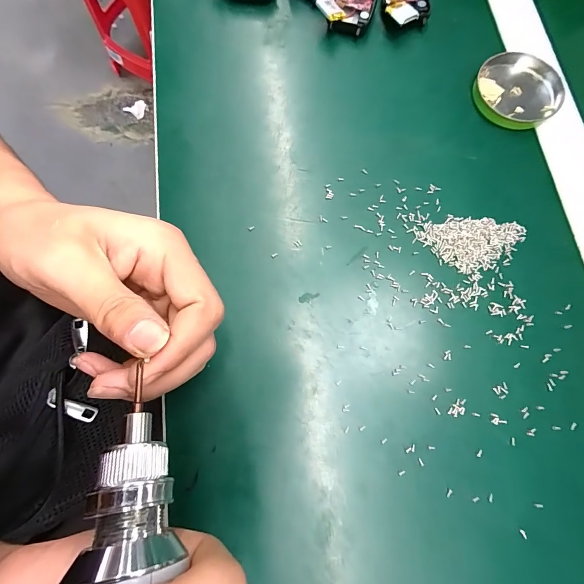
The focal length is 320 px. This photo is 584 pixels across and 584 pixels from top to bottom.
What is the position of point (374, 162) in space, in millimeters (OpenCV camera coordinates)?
(63, -99, 246)

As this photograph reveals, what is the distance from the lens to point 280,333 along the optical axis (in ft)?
0.702

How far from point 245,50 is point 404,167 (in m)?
0.170

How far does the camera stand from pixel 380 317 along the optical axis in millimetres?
217

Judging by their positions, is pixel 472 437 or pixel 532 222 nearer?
pixel 472 437

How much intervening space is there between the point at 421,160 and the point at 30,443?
1.188 ft

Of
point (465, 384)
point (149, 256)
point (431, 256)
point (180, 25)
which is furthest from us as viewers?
point (180, 25)

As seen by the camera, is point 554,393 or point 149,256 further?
point 554,393

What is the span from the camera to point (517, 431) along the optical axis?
0.199m

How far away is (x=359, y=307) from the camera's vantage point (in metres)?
0.218

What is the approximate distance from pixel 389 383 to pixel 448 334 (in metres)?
0.053

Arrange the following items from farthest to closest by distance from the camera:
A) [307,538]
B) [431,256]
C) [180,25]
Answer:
1. [180,25]
2. [431,256]
3. [307,538]

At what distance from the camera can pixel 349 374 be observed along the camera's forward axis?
208mm

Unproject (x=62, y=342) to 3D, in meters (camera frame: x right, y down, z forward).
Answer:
(-0.186, 0.041, 0.259)

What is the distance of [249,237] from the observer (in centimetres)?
23.1

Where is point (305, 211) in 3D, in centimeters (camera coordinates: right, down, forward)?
(1.0, -5.9, 23.5)

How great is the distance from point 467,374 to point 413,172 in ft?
0.489

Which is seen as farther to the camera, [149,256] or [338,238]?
[338,238]

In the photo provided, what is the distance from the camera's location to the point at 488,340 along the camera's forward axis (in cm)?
21.3

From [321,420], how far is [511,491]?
0.119 meters

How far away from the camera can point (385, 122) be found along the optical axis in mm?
258

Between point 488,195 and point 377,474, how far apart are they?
8.25 inches

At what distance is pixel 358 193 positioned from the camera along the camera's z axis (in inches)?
9.42
